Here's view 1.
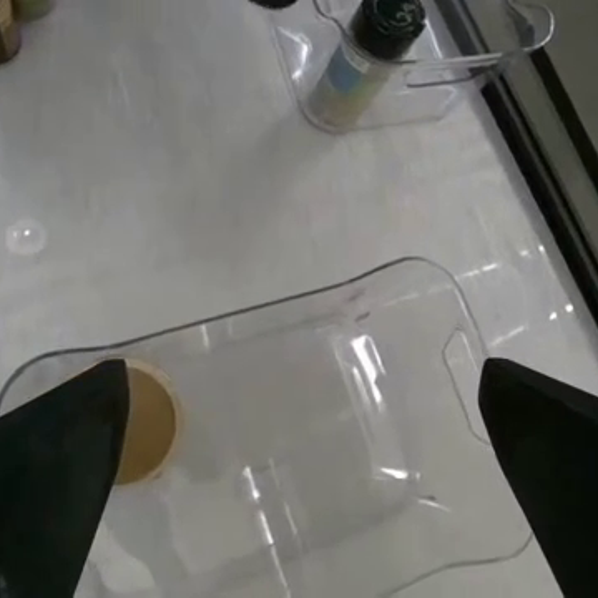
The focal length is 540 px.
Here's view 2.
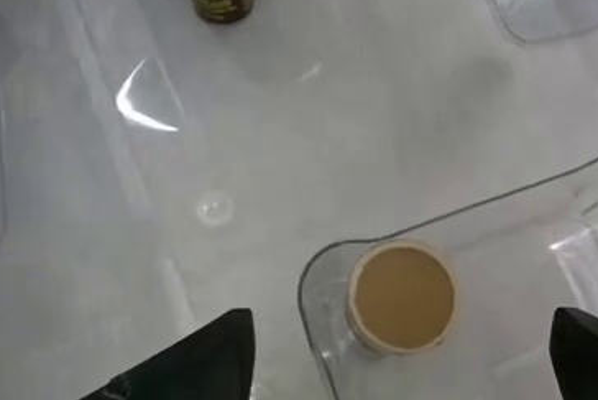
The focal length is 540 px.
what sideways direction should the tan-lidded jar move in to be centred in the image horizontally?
left

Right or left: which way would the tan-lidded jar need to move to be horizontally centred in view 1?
right

